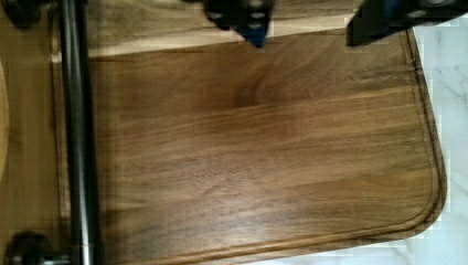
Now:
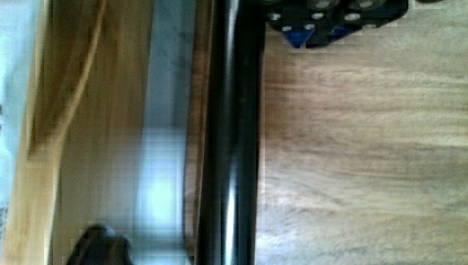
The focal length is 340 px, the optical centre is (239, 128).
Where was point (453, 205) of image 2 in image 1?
[211, 189]
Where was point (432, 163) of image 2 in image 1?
[196, 167]
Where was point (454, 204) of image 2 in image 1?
[212, 188]
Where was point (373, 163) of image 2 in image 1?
[162, 175]
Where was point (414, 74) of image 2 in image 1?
[181, 117]
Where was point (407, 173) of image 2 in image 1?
[182, 176]
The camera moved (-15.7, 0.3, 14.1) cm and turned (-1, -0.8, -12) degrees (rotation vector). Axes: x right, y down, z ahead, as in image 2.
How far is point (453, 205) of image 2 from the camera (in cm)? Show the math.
Match in image 1: (211, 189)
Lens distortion: small
Without the rotation = (211, 189) rotated by (1, 0.8, 12) degrees = (204, 176)
Parallax in x = 204 − 453 = -249 px
Pixels from centre = 204 − 239 = -35 px
Depth = (focal length × move right − pixels from centre × move ahead) ÷ parallax = (340 × (-15.7) − (-35) × 14.1) ÷ (-249) = (-5338 − (-493.5)) ÷ (-249) = -4844.5 ÷ (-249) = 19.5 cm
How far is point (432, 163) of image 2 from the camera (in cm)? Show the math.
Match in image 1: (196, 167)
Lens distortion: small
Without the rotation = (196, 167) rotated by (1, 0.8, 12) degrees = (194, 152)
Parallax in x = 194 − 432 = -238 px
Pixels from centre = 194 − 239 = -45 px
Depth = (focal length × move right − pixels from centre × move ahead) ÷ parallax = (340 × (-15.7) − (-45) × 14.1) ÷ (-238) = (-5338 − (-634.5)) ÷ (-238) = -4703.5 ÷ (-238) = 19.8 cm
